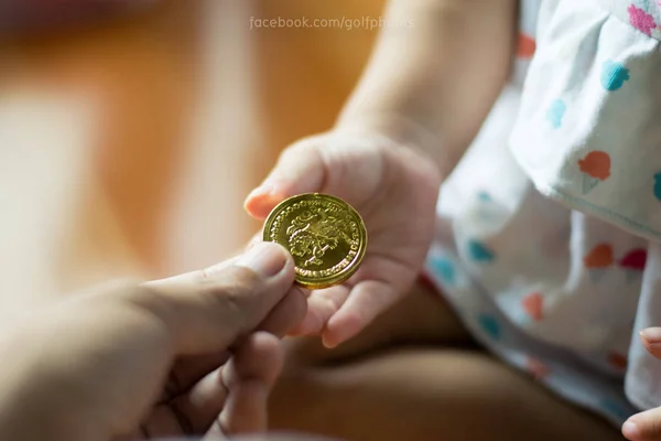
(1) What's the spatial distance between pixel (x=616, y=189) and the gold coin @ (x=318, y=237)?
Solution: 10.7 cm
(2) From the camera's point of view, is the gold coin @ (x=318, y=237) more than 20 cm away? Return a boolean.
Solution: true
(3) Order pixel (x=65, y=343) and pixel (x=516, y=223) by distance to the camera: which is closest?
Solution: pixel (x=65, y=343)
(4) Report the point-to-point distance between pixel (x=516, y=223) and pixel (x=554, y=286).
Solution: 3.0 cm
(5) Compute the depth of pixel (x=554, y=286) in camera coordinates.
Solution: 44.1 cm
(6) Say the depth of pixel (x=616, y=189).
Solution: 38.3 cm
